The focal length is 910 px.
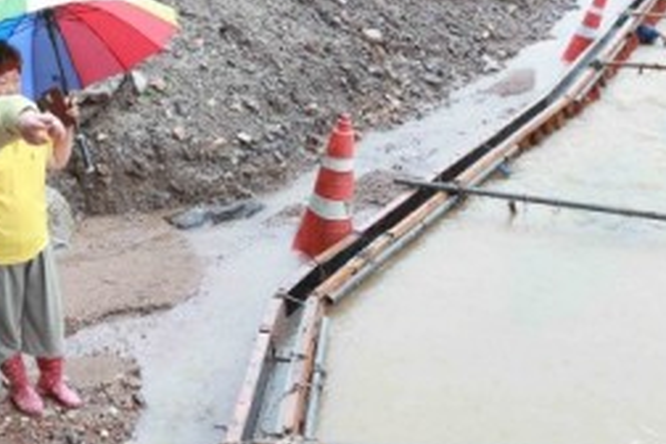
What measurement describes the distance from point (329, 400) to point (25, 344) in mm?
1692

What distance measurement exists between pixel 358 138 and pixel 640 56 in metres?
6.50

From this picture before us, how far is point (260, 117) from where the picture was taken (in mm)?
7767

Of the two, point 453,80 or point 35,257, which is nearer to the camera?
point 35,257

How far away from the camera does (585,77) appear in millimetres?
10814

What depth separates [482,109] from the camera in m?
9.77

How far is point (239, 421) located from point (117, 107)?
3564 millimetres

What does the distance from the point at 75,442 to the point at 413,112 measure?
599cm

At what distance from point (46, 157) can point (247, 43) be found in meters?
4.55

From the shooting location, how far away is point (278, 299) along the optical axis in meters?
5.32

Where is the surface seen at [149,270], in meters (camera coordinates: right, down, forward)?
(-1.18, 0.32, 5.81)

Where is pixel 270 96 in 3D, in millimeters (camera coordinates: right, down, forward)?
(-547, -1095, 7997)

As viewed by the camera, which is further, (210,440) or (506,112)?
(506,112)

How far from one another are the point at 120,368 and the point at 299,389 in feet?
3.22

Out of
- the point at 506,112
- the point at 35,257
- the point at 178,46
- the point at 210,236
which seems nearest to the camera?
the point at 35,257

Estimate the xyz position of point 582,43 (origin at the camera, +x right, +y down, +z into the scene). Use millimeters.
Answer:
(3175, -2262, 11649)

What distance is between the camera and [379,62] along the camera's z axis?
9.71 metres

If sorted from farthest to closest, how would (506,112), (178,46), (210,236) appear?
(506,112), (178,46), (210,236)

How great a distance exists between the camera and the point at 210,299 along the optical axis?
219 inches

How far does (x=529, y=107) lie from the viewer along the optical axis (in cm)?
954

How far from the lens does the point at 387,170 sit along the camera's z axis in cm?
782

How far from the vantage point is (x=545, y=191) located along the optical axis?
813 centimetres
